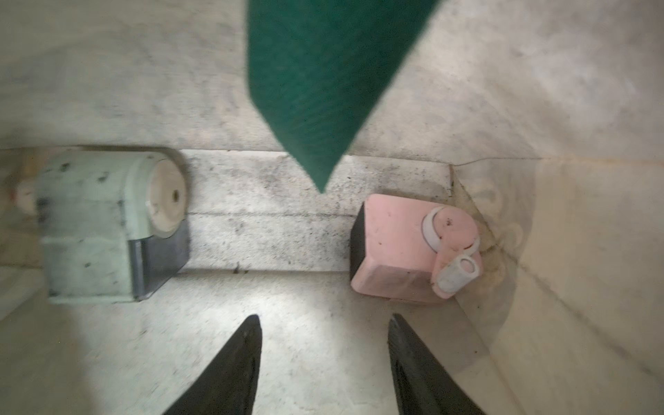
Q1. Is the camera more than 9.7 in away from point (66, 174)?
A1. Nope

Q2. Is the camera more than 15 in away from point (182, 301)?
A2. Nope

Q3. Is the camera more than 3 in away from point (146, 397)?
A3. Yep

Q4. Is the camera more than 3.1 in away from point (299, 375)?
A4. Yep

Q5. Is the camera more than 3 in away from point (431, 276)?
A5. Yep

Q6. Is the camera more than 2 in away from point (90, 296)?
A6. Yep

